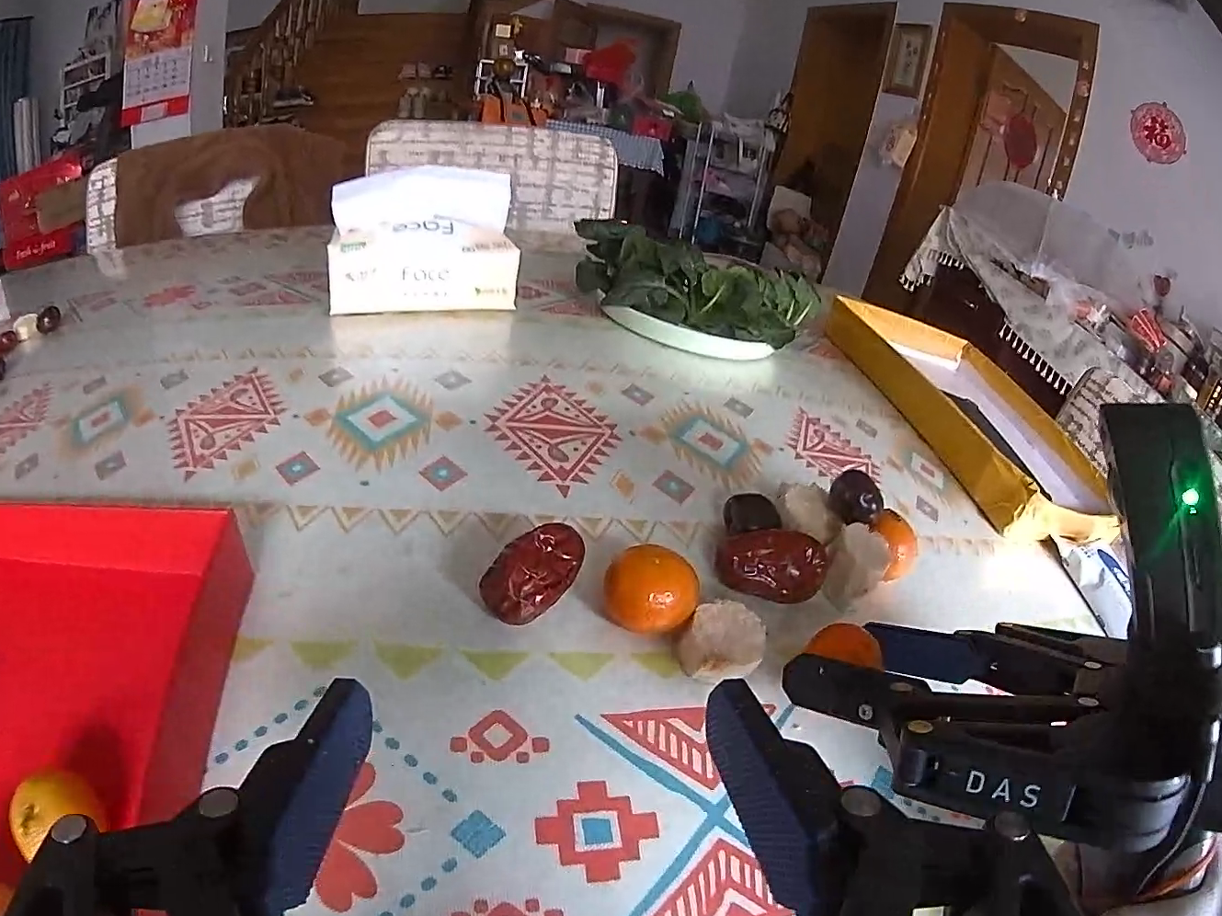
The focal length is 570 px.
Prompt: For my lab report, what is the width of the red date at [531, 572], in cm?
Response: Looks like 2.6 cm.

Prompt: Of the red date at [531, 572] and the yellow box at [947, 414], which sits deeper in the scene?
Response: Probably the yellow box.

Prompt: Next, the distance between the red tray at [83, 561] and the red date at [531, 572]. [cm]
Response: Around 19.0 cm, point to point.

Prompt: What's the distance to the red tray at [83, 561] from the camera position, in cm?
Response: Somewhere near 18.1 cm.

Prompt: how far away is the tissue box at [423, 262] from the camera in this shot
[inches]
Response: The depth is 14.1 in.

